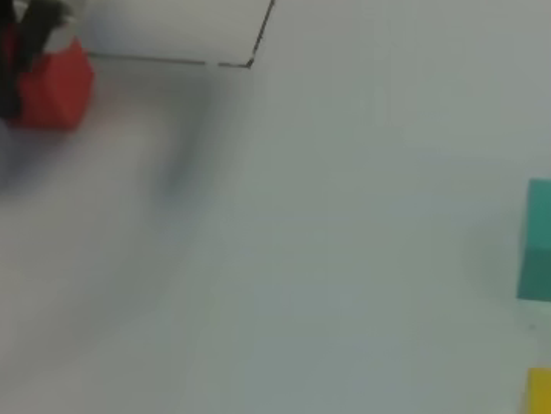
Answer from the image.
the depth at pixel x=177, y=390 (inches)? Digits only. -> 15.9
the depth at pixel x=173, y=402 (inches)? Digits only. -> 15.7
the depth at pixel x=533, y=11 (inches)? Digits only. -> 22.0
